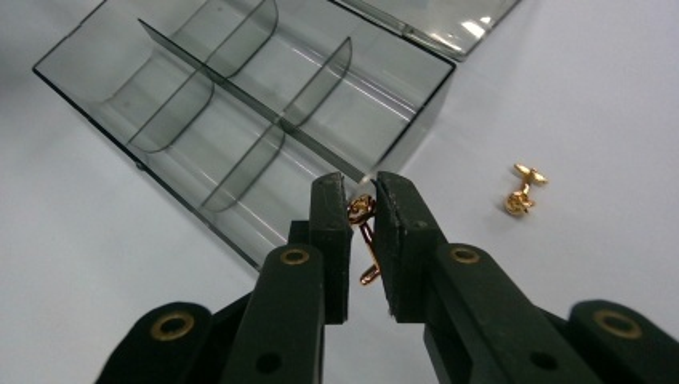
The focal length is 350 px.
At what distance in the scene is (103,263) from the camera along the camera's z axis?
0.646ft

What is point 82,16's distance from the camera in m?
0.257

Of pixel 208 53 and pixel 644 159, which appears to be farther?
pixel 208 53

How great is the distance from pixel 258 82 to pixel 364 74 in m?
0.066

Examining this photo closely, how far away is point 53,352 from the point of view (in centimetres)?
18.6

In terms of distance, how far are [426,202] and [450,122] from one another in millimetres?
49

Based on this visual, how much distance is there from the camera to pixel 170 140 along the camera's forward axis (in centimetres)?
21.2

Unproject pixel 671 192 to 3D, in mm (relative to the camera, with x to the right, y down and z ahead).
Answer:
(163, 1, 170)

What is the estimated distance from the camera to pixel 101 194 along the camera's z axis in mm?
210

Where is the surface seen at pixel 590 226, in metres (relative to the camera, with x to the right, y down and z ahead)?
(0.124, 0.017, 0.170)

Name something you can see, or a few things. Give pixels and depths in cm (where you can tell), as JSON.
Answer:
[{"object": "gold cufflink", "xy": [362, 215]}, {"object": "box", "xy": [241, 112], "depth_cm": 21.1}]

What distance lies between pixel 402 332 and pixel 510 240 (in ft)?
0.229

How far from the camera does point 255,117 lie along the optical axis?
0.209 m

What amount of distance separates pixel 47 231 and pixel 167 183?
80 mm

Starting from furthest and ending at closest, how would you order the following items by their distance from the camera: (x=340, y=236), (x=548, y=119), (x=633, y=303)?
(x=548, y=119), (x=633, y=303), (x=340, y=236)

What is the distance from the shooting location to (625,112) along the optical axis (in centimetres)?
18.5

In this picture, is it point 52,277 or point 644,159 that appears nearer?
point 644,159

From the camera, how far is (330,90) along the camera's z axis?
0.209m
